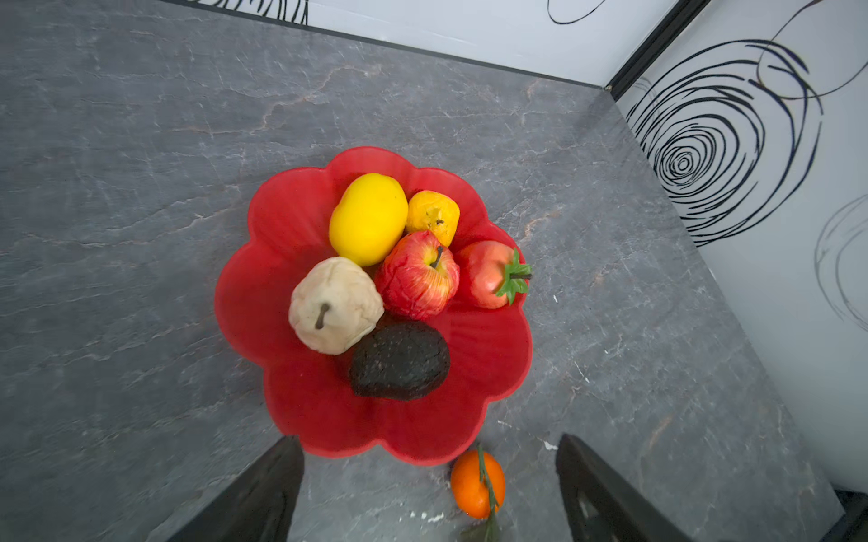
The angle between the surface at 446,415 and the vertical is 48 deg.
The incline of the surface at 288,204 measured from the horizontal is 32 deg.
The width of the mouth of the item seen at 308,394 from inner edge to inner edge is 0.23m.
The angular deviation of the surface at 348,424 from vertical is 43 deg.
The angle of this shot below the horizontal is 58 deg.
